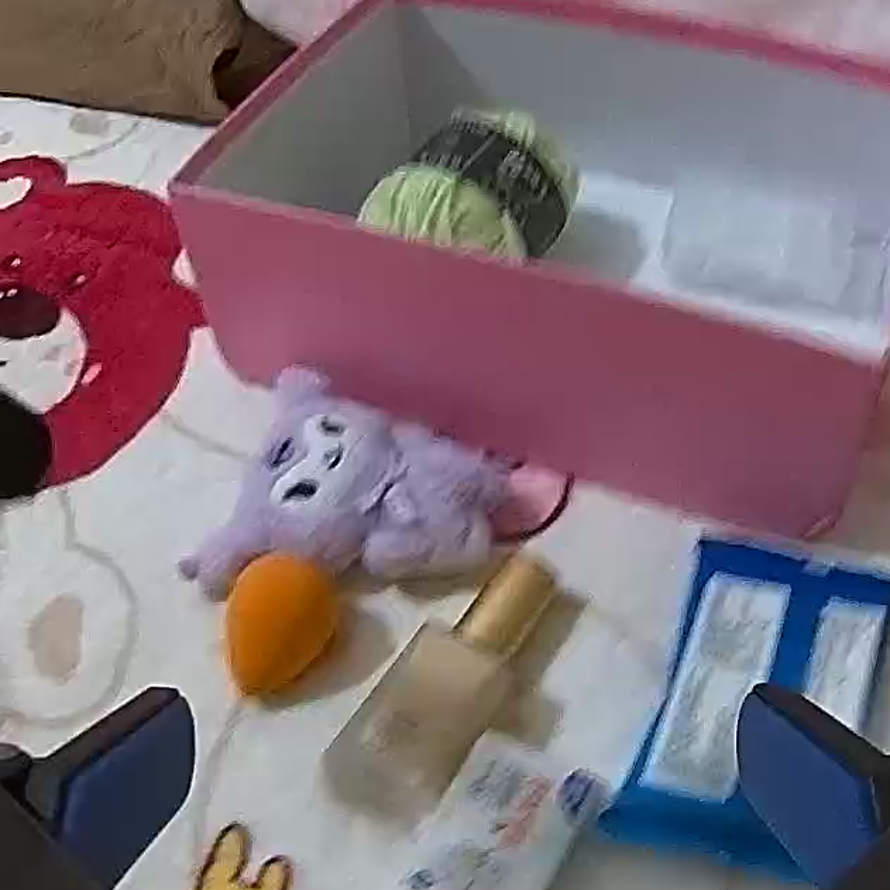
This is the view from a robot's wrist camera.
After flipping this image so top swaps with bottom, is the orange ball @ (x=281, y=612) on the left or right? left
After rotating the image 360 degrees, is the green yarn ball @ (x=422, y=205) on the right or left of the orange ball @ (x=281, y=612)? right
